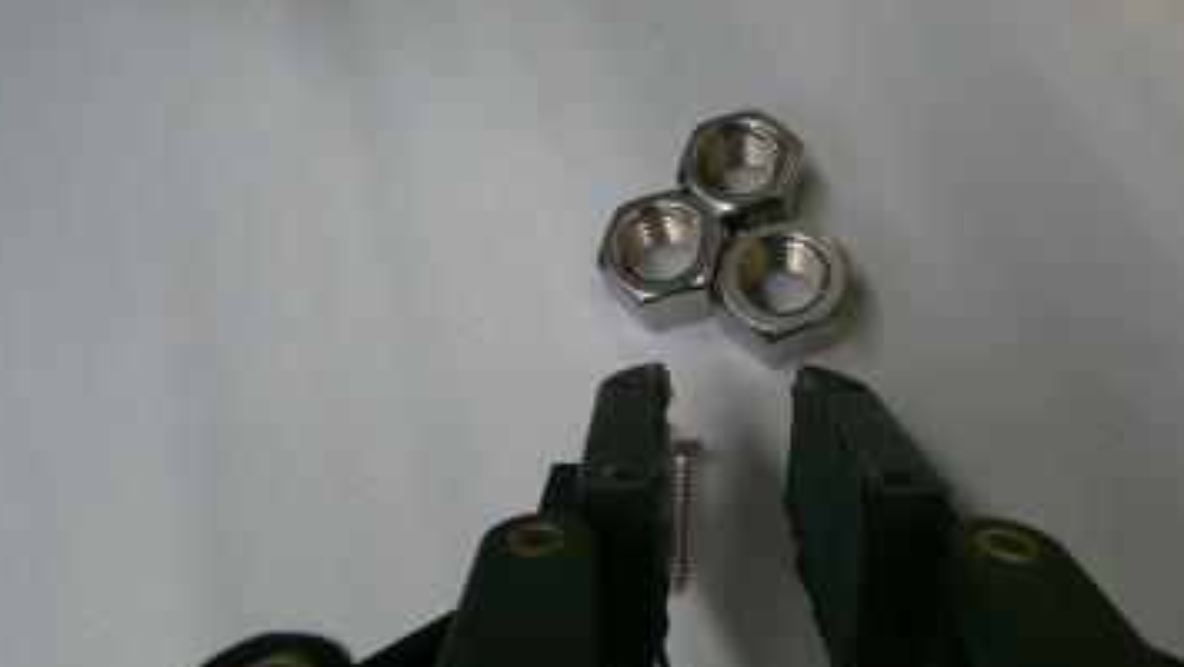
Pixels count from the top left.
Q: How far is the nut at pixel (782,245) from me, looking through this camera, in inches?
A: 4.7in
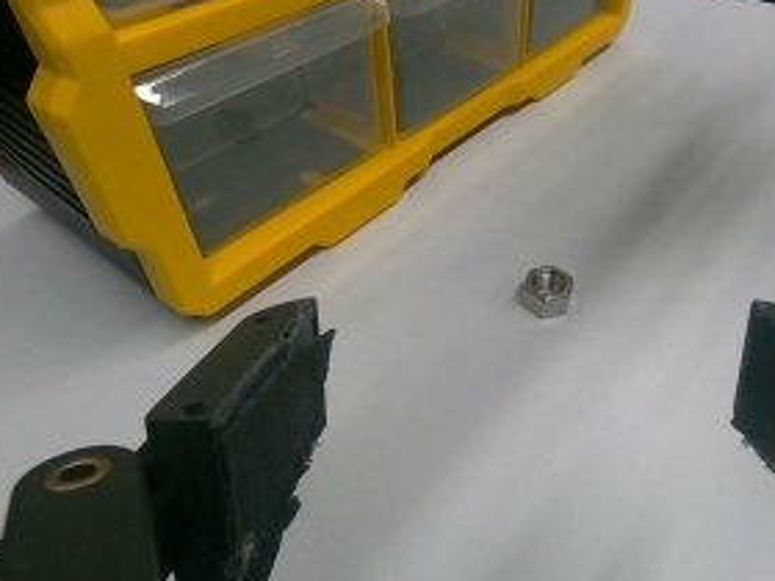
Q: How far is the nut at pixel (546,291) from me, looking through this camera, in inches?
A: 10.6in
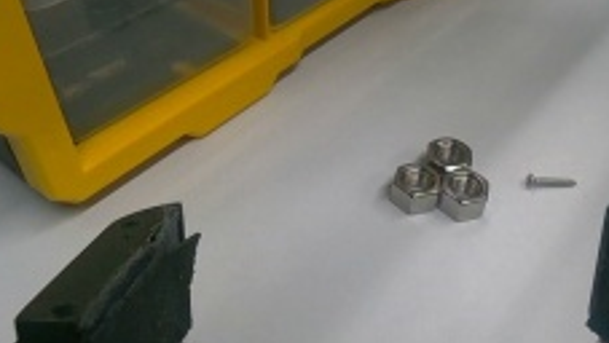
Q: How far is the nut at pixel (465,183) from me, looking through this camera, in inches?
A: 10.2in
